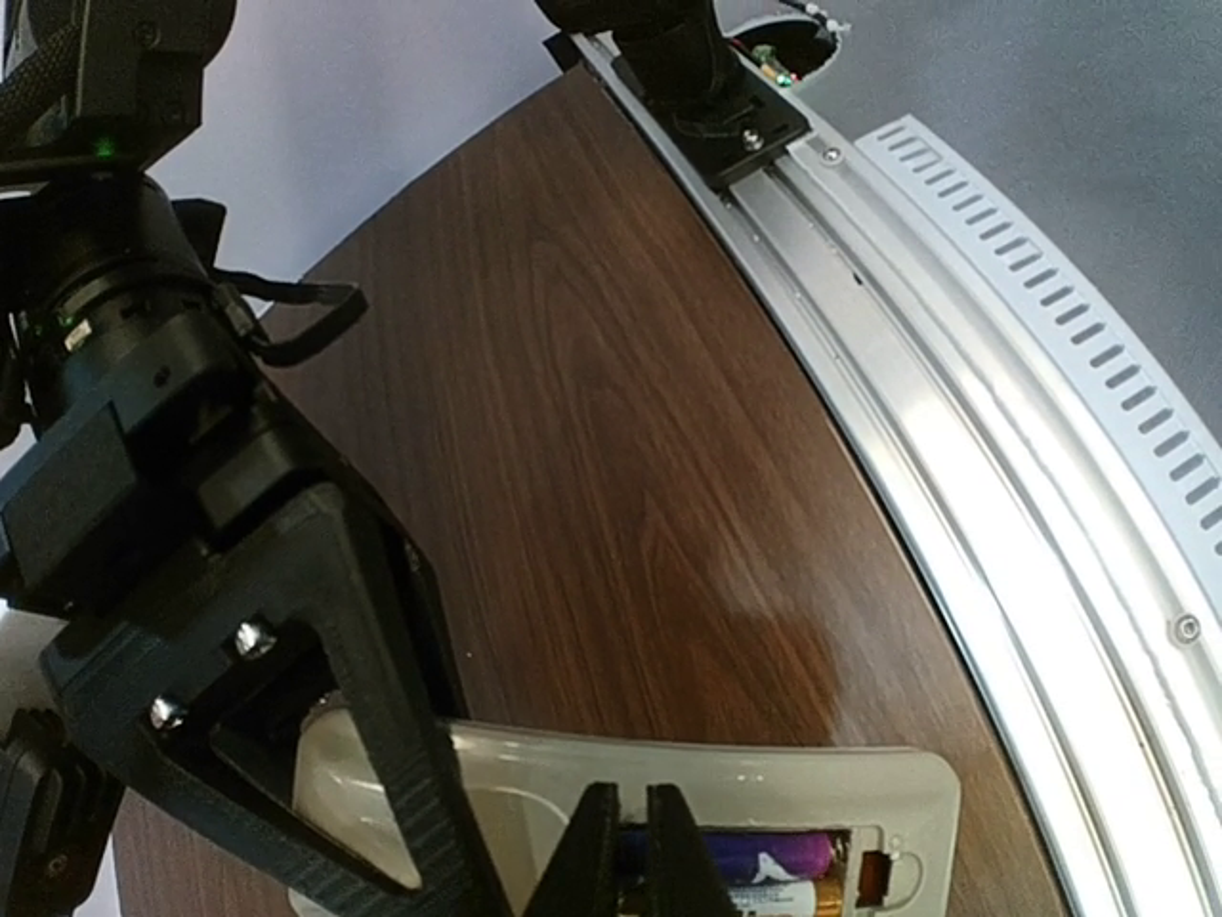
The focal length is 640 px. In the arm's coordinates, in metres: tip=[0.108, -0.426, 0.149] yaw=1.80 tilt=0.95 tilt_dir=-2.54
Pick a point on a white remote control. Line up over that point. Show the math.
White remote control: pixel (764, 784)
Going straight down, the gripper lands at: (654, 807)
Gap right in the picture: about 0.016 m
Gap up in the picture: about 0.003 m
Picture right, in the arm's axes = (cos(yaw), sin(yaw)) = (cos(1.80), sin(1.80)) = (-0.227, 0.974)
Picture up, in the arm's axes = (-sin(yaw), cos(yaw)) = (-0.974, -0.227)
Move = gap right * picture right + gap up * picture up = 0.016 * (-0.227, 0.974) + 0.003 * (-0.974, -0.227) = (-0.007, 0.015) m
New position = tip + move = (0.108, -0.426) + (-0.007, 0.015) = (0.101, -0.411) m
Distance to move = sqrt((-0.007)^2 + 0.015^2) = 0.017 m
Already lined up (within 0.02 m)? 0.017 < 0.02, so yes
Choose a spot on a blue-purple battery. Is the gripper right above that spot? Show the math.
Blue-purple battery: pixel (764, 854)
Going straight down, the gripper lands at: (654, 807)
Gap right in the picture: about 0.015 m
Gap up in the picture: about -0.010 m
Picture right, in the arm's axes = (cos(yaw), sin(yaw)) = (cos(1.80), sin(1.80)) = (-0.227, 0.974)
Picture up, in the arm's axes = (-sin(yaw), cos(yaw)) = (-0.974, -0.227)
Move = gap right * picture right + gap up * picture up = 0.015 * (-0.227, 0.974) + (-0.010) * (-0.974, -0.227) = (0.006, 0.017) m
New position = tip + move = (0.108, -0.426) + (0.006, 0.017) = (0.114, -0.409) m
Distance to move = sqrt(0.006^2 + 0.017^2) = 0.018 m
Lined up (within 0.02 m)? 0.018 < 0.02, so yes
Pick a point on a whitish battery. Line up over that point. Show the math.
Whitish battery: pixel (787, 893)
Going straight down, the gripper lands at: (654, 807)
Gap right in the picture: about 0.018 m
Gap up in the picture: about -0.018 m
Picture right, in the arm's axes = (cos(yaw), sin(yaw)) = (cos(1.80), sin(1.80)) = (-0.227, 0.974)
Picture up, in the arm's axes = (-sin(yaw), cos(yaw)) = (-0.974, -0.227)
Move = gap right * picture right + gap up * picture up = 0.018 * (-0.227, 0.974) + (-0.018) * (-0.974, -0.227) = (0.013, 0.022) m
New position = tip + move = (0.108, -0.426) + (0.013, 0.022) = (0.121, -0.404) m
Distance to move = sqrt(0.013^2 + 0.022^2) = 0.026 m
Already lined up (within 0.02 m)? 0.026 >= 0.02, so no
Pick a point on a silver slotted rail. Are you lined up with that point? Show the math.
Silver slotted rail: pixel (993, 344)
Going straight down, the gripper lands at: (654, 807)
Gap right in the picture: about 0.095 m
Gap up in the picture: about 0.156 m
Picture right, in the arm's axes = (cos(yaw), sin(yaw)) = (cos(1.80), sin(1.80)) = (-0.227, 0.974)
Picture up, in the arm's axes = (-sin(yaw), cos(yaw)) = (-0.974, -0.227)
Move = gap right * picture right + gap up * picture up = 0.095 * (-0.227, 0.974) + 0.156 * (-0.974, -0.227) = (-0.174, 0.057) m
New position = tip + move = (0.108, -0.426) + (-0.174, 0.057) = (-0.066, -0.369) m
Distance to move = sqrt((-0.174)^2 + 0.057^2) = 0.183 m
Lined up (within 0.02 m)? 0.183 >= 0.02, so no
